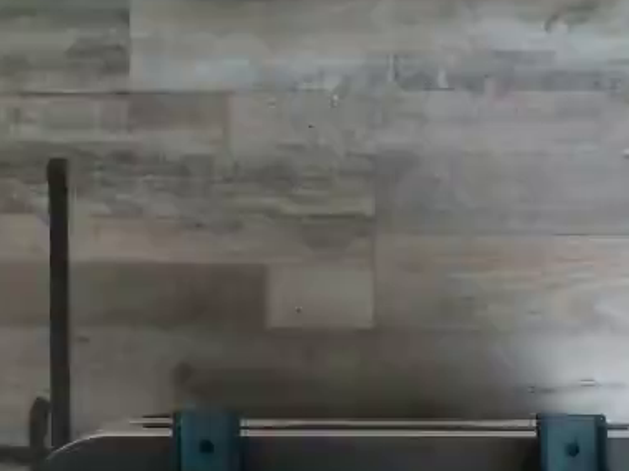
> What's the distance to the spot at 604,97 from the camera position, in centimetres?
99.7cm.
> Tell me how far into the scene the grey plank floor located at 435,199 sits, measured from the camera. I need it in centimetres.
99.1cm.
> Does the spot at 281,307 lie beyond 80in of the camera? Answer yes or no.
No.
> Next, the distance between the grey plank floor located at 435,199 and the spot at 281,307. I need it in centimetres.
18.7cm.
